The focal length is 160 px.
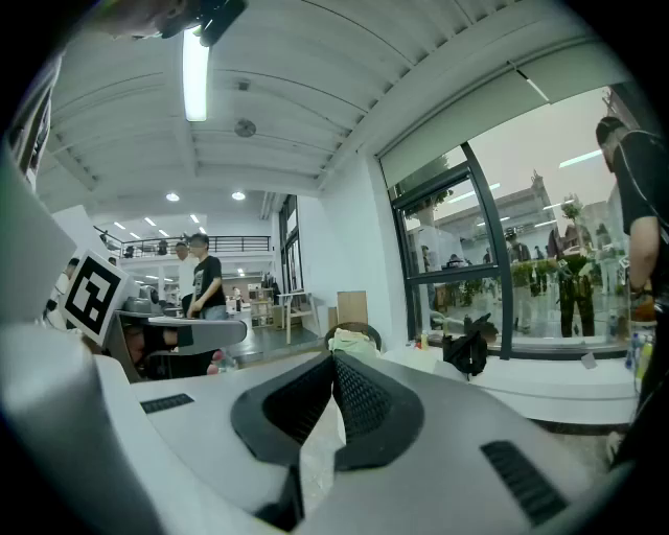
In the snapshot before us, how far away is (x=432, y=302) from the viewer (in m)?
1.492

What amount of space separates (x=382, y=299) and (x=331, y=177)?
1.947m

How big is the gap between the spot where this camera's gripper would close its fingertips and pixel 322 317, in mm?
2424

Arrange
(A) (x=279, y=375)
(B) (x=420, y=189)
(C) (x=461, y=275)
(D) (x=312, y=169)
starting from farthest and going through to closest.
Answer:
1. (D) (x=312, y=169)
2. (B) (x=420, y=189)
3. (C) (x=461, y=275)
4. (A) (x=279, y=375)

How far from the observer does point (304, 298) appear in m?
2.532

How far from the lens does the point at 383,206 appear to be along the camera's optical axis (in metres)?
1.576

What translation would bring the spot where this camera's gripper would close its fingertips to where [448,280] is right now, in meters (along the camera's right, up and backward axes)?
(1.010, -0.022, -1.084)

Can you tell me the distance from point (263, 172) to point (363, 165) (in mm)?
1480

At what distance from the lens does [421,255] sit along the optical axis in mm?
1465

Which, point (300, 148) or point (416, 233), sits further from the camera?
point (300, 148)

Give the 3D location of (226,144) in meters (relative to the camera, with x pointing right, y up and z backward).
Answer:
(-1.308, 1.557, -1.386)

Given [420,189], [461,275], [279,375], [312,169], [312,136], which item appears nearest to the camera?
[279,375]

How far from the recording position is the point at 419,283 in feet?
4.771

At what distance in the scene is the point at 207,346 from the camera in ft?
0.399

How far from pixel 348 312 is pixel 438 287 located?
3.697 feet

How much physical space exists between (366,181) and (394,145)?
54.7 cm

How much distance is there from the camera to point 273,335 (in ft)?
8.668

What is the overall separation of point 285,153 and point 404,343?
276.6 cm

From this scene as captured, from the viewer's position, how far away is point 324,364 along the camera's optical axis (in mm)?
97

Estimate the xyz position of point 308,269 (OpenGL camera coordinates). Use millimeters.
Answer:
(-511, 59, -3247)

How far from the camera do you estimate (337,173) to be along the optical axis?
2099 millimetres

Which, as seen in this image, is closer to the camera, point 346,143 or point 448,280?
point 448,280

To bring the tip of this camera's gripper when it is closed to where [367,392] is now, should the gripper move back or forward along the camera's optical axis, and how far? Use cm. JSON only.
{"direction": "back", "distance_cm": 3.6}

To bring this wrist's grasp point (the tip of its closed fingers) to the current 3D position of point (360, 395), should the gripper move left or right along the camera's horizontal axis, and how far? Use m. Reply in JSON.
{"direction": "right", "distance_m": 0.022}

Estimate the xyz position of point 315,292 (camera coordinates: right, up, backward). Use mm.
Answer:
(-354, -391, -3022)

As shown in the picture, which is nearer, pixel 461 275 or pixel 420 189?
pixel 461 275

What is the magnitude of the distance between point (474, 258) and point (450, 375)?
906mm
